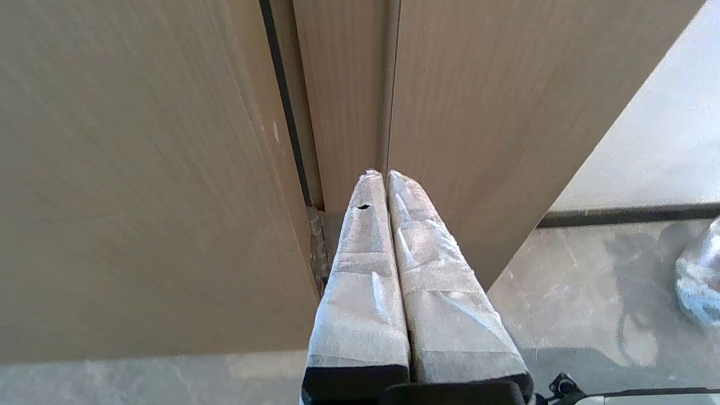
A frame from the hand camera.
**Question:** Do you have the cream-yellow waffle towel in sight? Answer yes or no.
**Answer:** no

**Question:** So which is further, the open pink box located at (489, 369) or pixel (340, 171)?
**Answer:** I don't see an open pink box.

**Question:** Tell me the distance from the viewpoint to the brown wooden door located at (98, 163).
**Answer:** around 0.241 metres

